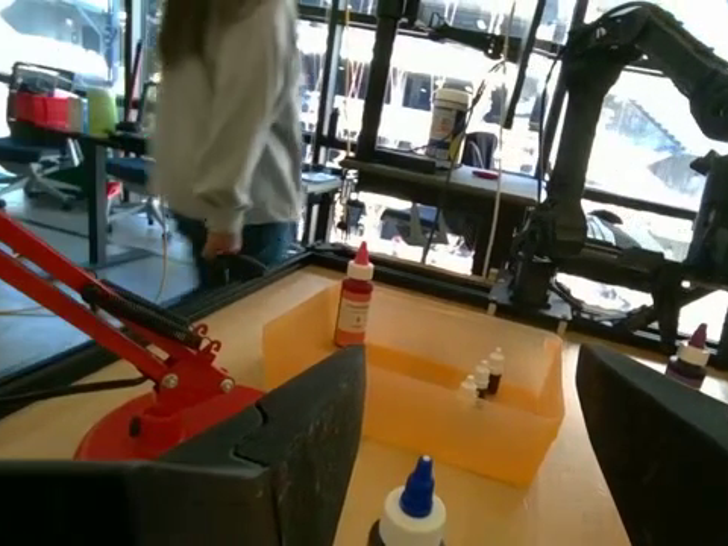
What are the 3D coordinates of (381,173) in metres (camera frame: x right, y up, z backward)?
(0.043, 0.232, -1.153)

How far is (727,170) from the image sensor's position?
1.488 feet

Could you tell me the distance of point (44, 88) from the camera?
2.750 m

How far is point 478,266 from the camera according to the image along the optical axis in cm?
110.9

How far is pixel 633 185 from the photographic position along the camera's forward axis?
3.075m

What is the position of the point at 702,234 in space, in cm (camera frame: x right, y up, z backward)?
(34.3, 3.9, -46.3)

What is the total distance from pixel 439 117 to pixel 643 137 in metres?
2.257

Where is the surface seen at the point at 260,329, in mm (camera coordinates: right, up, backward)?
(-115, -64, -566)

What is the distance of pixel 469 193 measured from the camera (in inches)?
42.69

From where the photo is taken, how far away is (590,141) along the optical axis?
0.667 m

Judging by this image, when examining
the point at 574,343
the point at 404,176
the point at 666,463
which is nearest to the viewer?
the point at 666,463

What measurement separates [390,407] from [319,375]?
1.011 feet

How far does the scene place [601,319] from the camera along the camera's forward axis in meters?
0.721

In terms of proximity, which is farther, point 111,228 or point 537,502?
point 111,228

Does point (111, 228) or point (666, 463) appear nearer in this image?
point (666, 463)

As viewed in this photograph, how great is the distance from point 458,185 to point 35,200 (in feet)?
12.386

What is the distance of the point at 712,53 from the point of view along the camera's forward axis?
49.7 centimetres

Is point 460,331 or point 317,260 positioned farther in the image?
point 317,260

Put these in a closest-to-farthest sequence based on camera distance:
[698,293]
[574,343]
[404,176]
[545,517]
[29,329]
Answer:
[545,517] → [698,293] → [574,343] → [404,176] → [29,329]

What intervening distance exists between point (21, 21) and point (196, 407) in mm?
4451

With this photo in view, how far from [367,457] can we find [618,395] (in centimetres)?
32.4

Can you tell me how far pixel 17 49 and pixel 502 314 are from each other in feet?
14.214

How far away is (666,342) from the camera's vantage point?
48.8 cm
